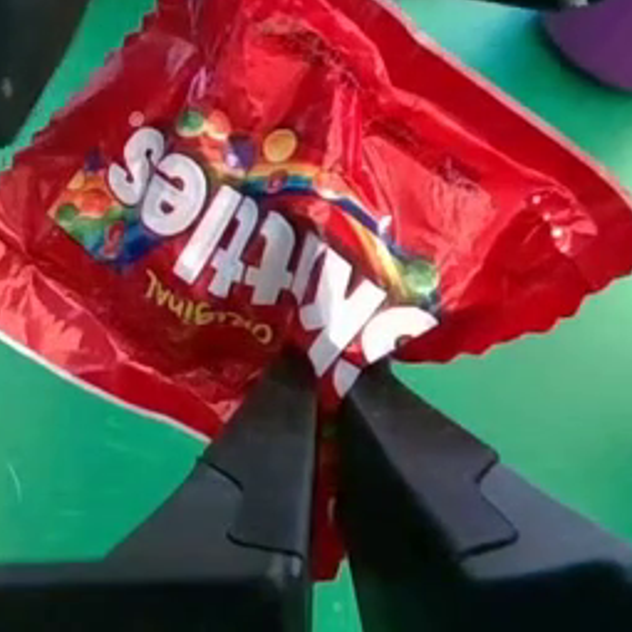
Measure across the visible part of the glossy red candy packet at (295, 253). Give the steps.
Physical size ≈ 6.5 cm
Endpoints: (168, 421), (447, 54)
Apparent size = √((447 − 168)² + (421 − 54)²) = 461 px
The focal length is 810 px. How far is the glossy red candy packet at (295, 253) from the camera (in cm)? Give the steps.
Distance from the camera = focal length × physical size ÷ apparent size = 810 × 6.5 ÷ 461 = 11.4 cm
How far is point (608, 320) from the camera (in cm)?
40.4
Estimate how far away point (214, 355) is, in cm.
11.7
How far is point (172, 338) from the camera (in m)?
0.118
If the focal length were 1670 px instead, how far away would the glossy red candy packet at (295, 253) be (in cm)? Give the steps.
Distance from the camera = focal length × physical size ÷ apparent size = 1670 × 6.5 ÷ 461 = 23.5 cm
